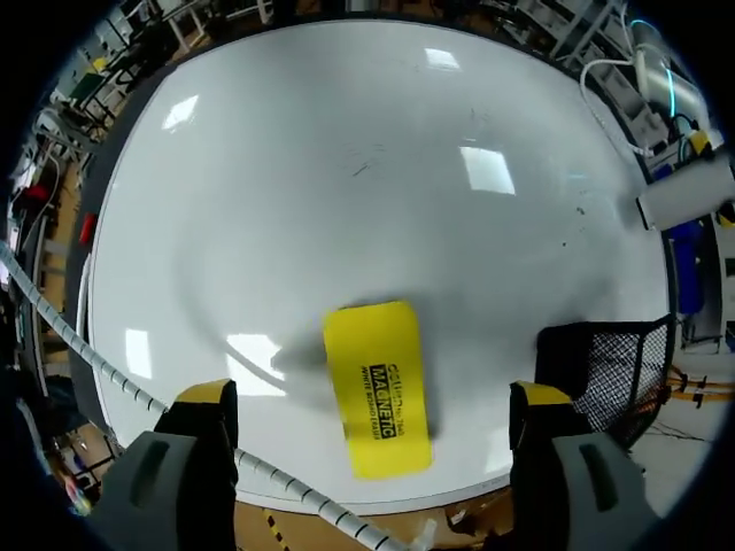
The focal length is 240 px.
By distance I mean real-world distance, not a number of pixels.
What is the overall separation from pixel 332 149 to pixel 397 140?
5.2 centimetres

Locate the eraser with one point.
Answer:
(377, 388)

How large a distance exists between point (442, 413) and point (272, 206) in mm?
188

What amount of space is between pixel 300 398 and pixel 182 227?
0.539 ft

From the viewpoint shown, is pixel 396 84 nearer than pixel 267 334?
No

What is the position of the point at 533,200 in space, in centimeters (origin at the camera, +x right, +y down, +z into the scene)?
(13.7, -7.0, 16.7)

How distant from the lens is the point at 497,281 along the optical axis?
0.157m

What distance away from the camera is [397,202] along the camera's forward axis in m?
0.160

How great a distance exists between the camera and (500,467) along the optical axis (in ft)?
0.457

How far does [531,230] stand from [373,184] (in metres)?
0.130

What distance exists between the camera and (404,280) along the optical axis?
6.06 inches

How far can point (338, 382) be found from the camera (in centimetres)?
12.2

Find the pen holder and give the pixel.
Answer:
(603,367)

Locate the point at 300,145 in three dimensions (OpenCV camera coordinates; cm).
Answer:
(-5.8, -10.7, 16.3)

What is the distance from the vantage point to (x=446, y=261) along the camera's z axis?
0.514 ft

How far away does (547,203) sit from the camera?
0.168 m

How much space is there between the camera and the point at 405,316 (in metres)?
0.126

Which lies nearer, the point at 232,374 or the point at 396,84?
the point at 232,374
